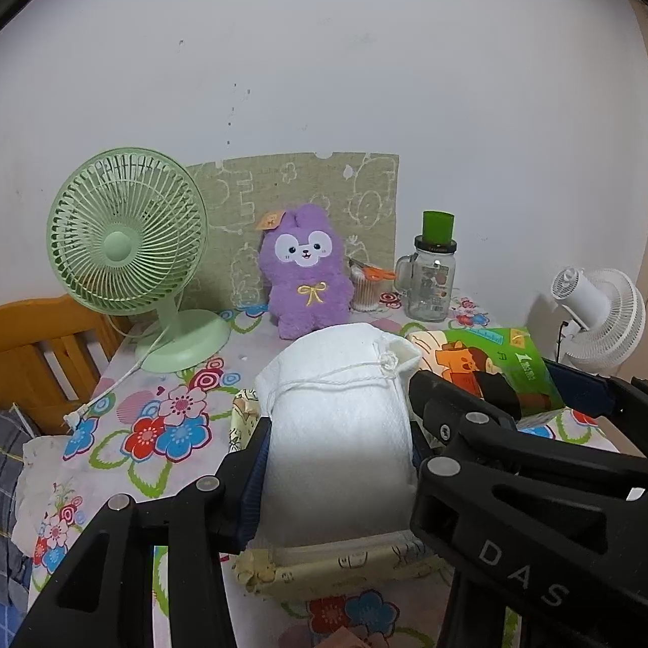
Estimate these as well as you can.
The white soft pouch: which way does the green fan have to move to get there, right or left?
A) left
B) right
B) right

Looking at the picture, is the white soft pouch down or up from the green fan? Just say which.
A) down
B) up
A) down

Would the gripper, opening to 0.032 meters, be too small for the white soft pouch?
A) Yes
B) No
A) Yes

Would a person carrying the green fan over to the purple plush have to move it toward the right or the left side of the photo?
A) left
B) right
B) right

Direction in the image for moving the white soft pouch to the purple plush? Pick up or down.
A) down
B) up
B) up

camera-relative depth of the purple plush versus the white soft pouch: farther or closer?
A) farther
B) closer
A) farther

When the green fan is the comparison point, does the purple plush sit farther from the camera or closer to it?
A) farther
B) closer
A) farther

